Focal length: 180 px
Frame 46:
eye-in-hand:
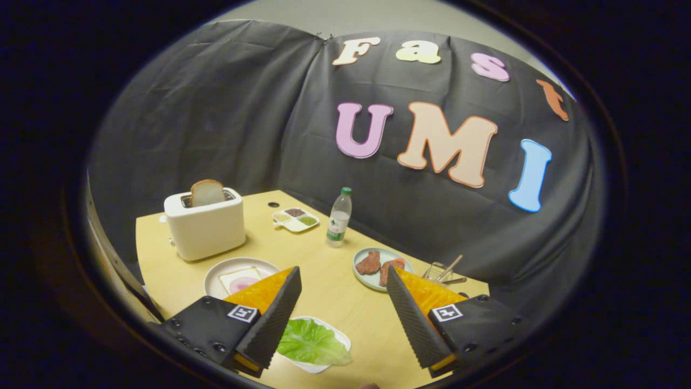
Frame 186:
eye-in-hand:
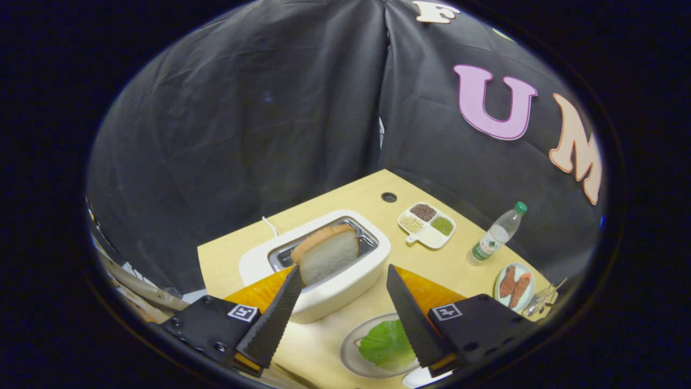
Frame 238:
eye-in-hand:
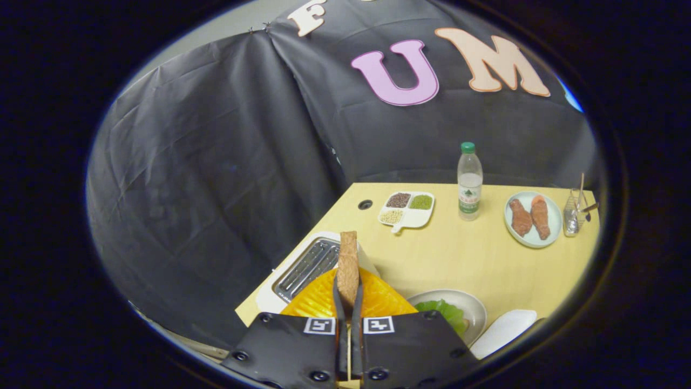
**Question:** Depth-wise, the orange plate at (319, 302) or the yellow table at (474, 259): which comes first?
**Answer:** the orange plate

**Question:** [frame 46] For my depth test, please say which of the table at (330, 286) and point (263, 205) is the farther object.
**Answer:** point (263, 205)

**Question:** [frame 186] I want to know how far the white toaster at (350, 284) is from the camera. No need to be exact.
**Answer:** about 20 centimetres

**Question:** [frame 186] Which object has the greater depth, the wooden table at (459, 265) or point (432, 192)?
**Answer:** point (432, 192)

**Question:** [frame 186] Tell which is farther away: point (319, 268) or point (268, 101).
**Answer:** point (268, 101)

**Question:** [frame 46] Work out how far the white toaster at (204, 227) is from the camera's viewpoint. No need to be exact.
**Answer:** about 31 centimetres

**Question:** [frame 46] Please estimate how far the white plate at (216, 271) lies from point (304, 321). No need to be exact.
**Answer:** about 24 centimetres

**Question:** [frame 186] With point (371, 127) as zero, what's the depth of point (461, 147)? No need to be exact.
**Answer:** about -20 centimetres

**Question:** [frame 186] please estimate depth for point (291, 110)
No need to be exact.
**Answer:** about 54 centimetres

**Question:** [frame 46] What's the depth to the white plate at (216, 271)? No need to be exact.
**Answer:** about 29 centimetres

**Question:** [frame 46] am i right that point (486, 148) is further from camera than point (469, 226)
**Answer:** no

